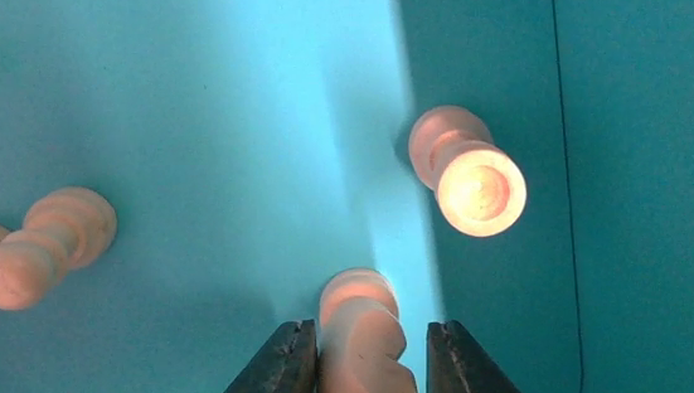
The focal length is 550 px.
point (321, 257) camera distance	117 mm
point (275, 163) camera distance	111 mm
point (606, 141) camera distance	90 mm
point (466, 174) camera distance	81 mm
point (229, 68) camera distance	105 mm
